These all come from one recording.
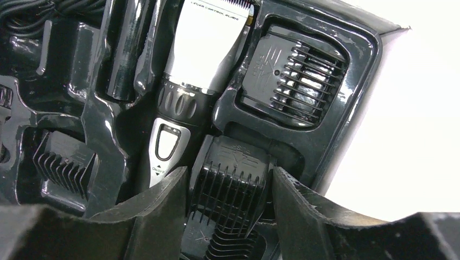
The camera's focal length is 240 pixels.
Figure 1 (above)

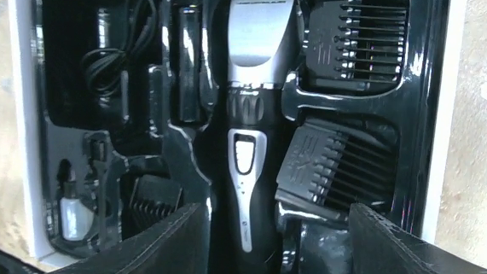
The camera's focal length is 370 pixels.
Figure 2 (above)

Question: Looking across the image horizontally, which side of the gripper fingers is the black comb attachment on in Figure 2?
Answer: right

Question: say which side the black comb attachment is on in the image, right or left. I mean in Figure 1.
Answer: left

